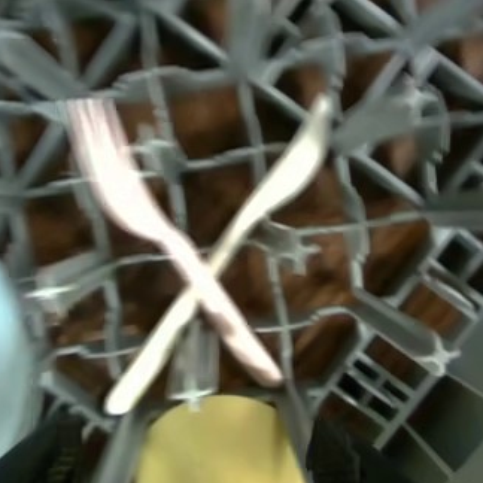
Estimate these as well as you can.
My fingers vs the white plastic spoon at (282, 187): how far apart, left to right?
right 3.6 centimeters
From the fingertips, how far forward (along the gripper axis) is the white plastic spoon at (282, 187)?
12.7 centimeters
